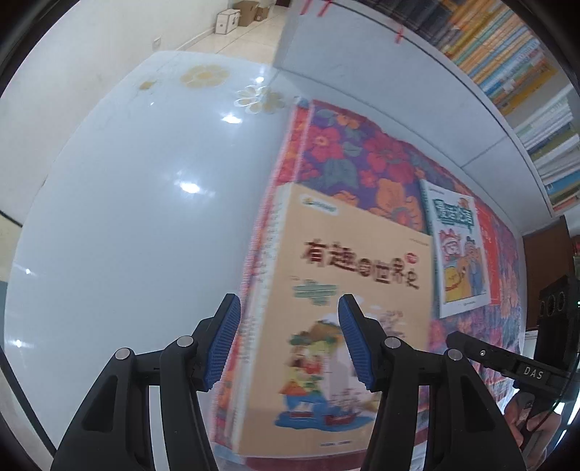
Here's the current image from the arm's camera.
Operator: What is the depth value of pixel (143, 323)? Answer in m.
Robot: 0.174 m
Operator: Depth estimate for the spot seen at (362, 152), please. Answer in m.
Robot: 0.290 m
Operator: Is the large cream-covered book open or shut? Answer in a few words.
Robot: shut, lying flat
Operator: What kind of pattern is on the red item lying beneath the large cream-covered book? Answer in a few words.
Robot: a colourful floral pattern
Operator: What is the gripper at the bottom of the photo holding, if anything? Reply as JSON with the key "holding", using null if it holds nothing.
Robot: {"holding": null}
